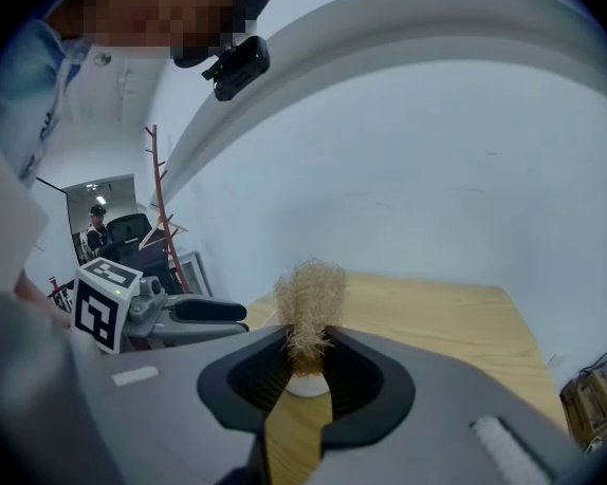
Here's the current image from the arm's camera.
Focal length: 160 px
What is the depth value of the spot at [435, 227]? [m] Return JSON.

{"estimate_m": 0.320}

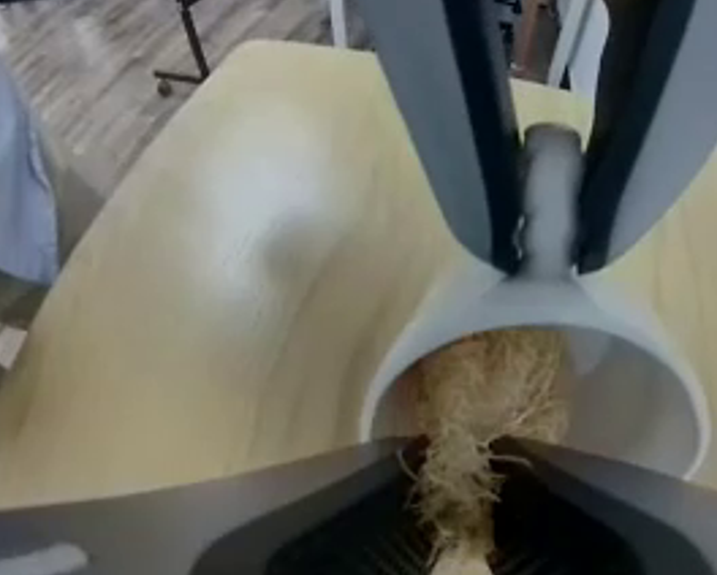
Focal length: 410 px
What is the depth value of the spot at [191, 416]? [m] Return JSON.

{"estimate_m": 0.206}

